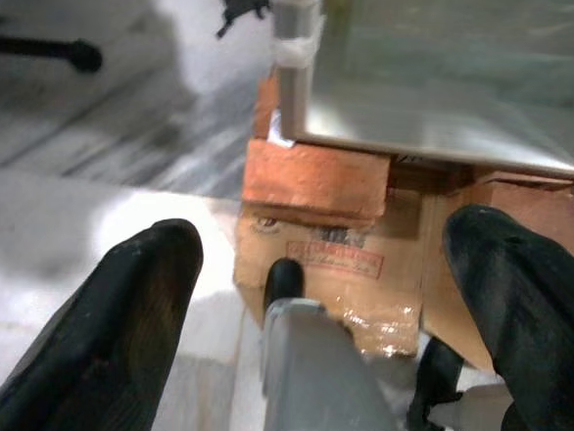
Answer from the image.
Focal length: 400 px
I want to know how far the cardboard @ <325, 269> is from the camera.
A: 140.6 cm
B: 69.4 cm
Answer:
B
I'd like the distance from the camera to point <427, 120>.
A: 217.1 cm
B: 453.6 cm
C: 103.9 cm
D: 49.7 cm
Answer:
D
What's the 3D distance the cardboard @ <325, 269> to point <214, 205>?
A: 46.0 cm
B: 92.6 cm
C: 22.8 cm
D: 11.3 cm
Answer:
C
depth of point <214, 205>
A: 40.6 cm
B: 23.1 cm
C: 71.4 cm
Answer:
C
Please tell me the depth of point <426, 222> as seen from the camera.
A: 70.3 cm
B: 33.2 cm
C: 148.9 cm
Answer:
A
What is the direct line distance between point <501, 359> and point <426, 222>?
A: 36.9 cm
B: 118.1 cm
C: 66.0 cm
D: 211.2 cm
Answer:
C
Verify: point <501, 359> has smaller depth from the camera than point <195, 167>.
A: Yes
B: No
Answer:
A
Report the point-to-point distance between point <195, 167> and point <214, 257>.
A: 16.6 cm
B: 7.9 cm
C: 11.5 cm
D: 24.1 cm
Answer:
A
